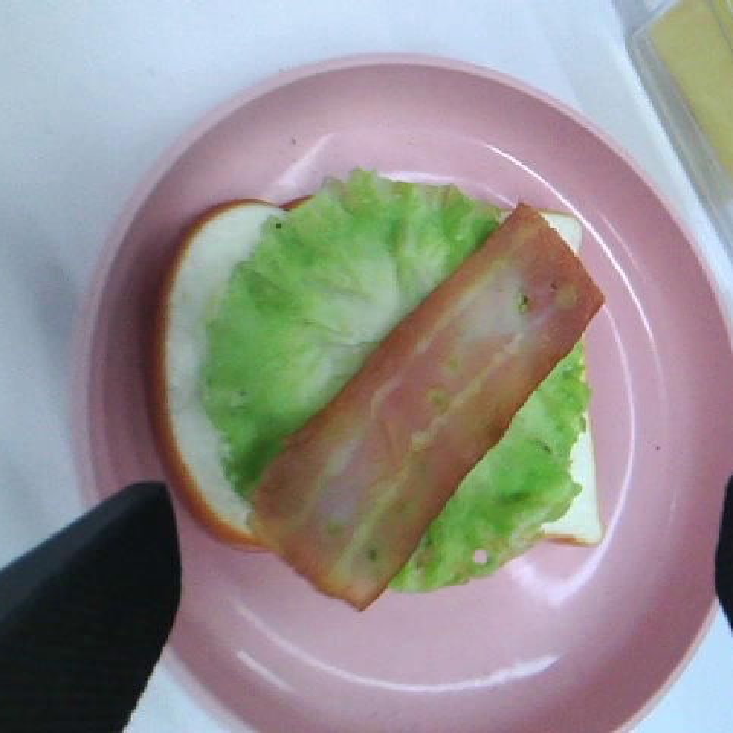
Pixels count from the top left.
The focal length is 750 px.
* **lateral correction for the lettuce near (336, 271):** Left
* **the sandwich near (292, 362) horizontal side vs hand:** Left
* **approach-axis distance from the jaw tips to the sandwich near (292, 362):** 84 mm
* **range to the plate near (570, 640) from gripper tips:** 147 mm
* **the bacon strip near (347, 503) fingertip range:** 80 mm
